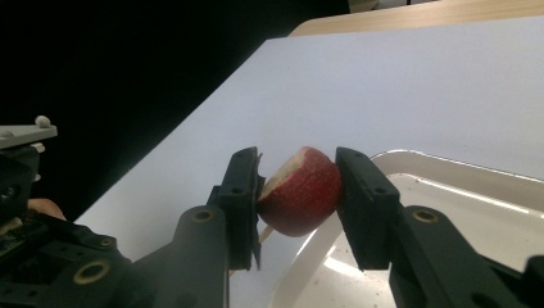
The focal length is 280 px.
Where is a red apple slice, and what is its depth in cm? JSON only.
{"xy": [299, 199], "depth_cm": 8.4}
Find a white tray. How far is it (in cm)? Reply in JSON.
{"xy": [490, 200], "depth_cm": 16.0}
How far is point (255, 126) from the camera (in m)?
0.34
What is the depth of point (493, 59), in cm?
23.5
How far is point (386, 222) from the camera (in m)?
0.07
